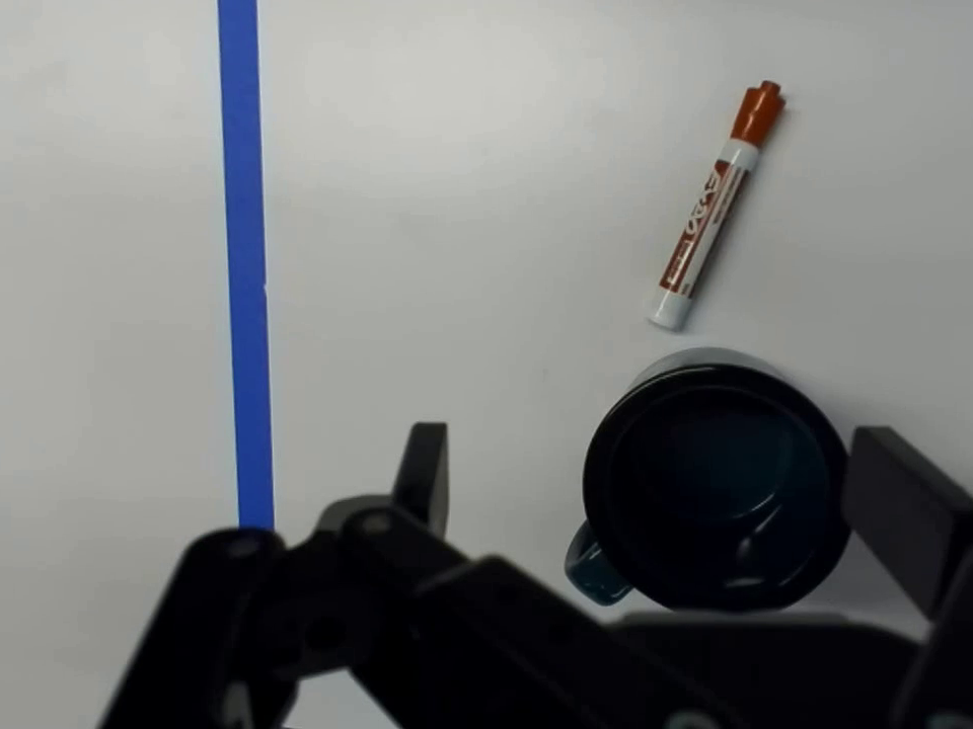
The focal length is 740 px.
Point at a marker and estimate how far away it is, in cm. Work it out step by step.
Pixel: (706, 212)
Edges: (660, 326), (772, 82)
Size in pixels = sqrt((772 - 660)**2 + (326 - 82)**2) = 268 px
True size ~ 12.3 cm
Depth = focal length * true size / size in pixels = 740 * 12.3 / 268 = 34.0 cm
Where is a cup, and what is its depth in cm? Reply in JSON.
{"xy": [719, 487], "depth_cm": 33.3}
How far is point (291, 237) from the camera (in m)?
0.419
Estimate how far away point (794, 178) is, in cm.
35.4
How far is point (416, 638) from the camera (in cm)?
9.9
